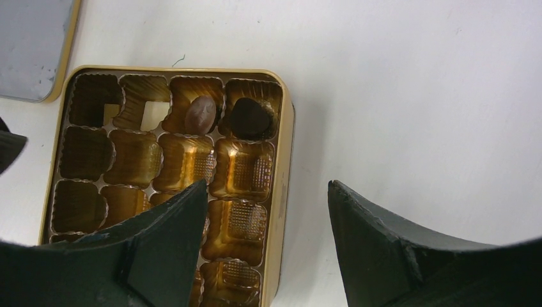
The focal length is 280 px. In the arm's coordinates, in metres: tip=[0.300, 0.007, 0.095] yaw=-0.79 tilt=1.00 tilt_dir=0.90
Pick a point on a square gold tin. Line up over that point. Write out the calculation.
Square gold tin: pixel (123, 166)
Where the gripper would land: (276, 185)
Offset right in the image ≈ -0.125 m
Offset up in the image ≈ 0.014 m
Image right, in the arm's axes = (cos(yaw), sin(yaw)) = (cos(-0.79), sin(-0.79)) = (0.704, -0.710)
Image up, in the arm's axes = (-sin(yaw), cos(yaw)) = (0.710, 0.704)
Move = offset right × image right + offset up × image up = -0.125 × (0.704, -0.710) + 0.014 × (0.710, 0.704) = (-0.078, 0.099) m
Goal = tip + move = (0.300, 0.007) + (-0.078, 0.099) = (0.222, 0.106) m
Distance to move = √((-0.078)² + 0.099²) = 0.126 m
Lined up to begin with (within 0.02 m)? 0.126 ≥ 0.02, so no
